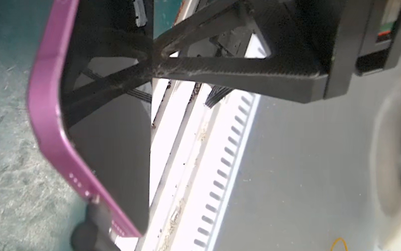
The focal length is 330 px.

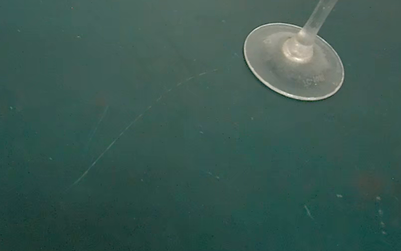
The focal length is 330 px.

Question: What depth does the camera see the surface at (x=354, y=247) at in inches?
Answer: approximately 7.8 inches

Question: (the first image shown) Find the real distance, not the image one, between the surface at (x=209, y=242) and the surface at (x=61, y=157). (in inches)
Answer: approximately 11.7 inches

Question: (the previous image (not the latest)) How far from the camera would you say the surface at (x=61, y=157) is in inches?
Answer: approximately 3.0 inches

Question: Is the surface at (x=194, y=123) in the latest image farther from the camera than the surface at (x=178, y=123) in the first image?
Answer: no

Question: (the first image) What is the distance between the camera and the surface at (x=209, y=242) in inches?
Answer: approximately 13.9 inches

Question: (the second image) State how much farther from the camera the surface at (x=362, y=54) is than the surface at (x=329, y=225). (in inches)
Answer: approximately 3.2 inches

